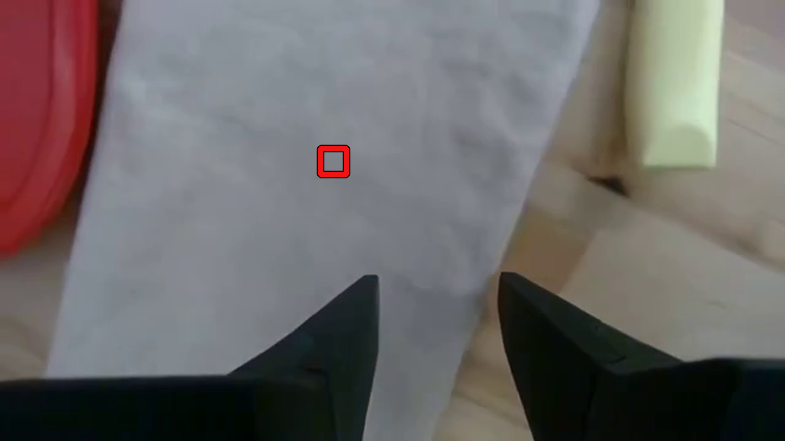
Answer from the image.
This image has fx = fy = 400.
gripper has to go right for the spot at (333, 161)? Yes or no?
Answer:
No
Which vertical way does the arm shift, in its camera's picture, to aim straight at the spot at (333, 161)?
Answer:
Up
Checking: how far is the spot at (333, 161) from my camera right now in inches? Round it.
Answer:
Roughly 5 inches
